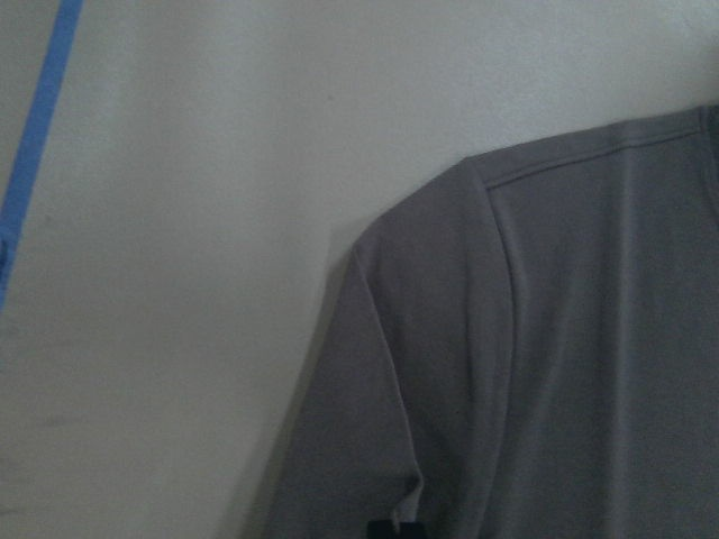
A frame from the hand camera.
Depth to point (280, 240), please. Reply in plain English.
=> By my estimate, point (280, 240) is 22.6 centimeters from the camera.
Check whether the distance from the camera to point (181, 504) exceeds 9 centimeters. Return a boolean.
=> true
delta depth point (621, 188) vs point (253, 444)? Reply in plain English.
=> Along the viewing axis, point (621, 188) lies beyond point (253, 444) by 5.0 centimeters.
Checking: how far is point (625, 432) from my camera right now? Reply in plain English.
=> Seen from the camera, point (625, 432) lies at a depth of 23.3 centimeters.
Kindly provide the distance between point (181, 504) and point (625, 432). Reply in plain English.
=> distance from point (181, 504) to point (625, 432) is roughly 19.1 centimeters
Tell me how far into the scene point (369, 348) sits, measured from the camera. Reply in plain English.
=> The picture puts point (369, 348) at a depth of 21.9 centimeters.
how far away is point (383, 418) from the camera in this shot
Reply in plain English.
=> Point (383, 418) has a depth from the camera of 20.7 centimeters.
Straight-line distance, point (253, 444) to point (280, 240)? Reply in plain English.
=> Point (253, 444) and point (280, 240) sit about 8.5 centimeters from each other.
